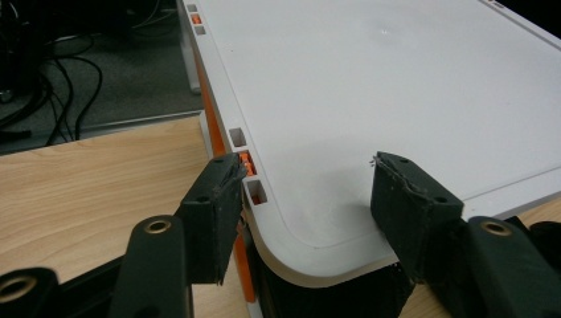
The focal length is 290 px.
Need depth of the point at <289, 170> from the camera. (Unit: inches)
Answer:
4.4 inches
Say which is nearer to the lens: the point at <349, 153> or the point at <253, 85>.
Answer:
the point at <349, 153>
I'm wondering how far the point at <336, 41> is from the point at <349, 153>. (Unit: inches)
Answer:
3.4 inches
